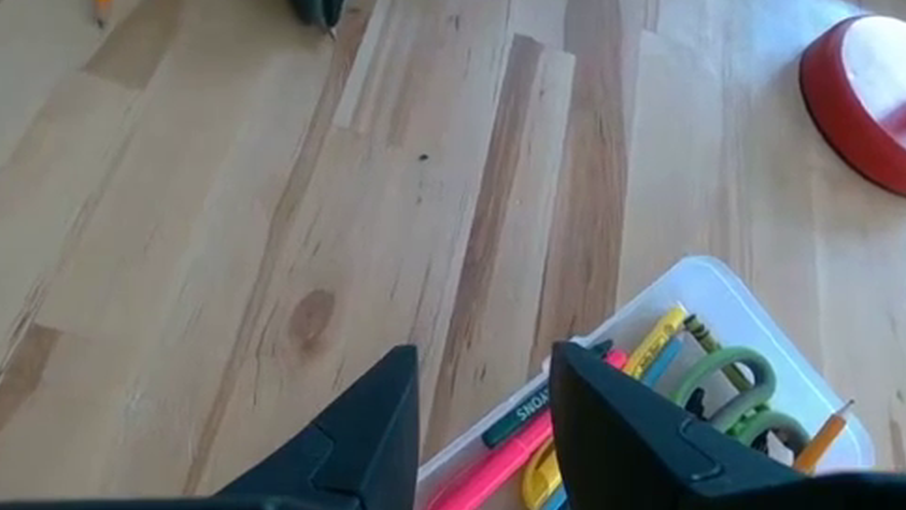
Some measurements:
If the gripper were to line up with the orange pencil at (x=834, y=425), would it shift left or right? Reply in plain English.
Answer:
I'm going with right.
By how much, and which way, is the box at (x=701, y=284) off to the side of the gripper? Reply in plain English.
Answer:
Close to 13.6cm to the right.
How far does the TCP still need to travel forward to reach the level of the orange pencil at (x=834, y=425)? Reply in plain English.
Answer:
14.0cm from the fingertips.
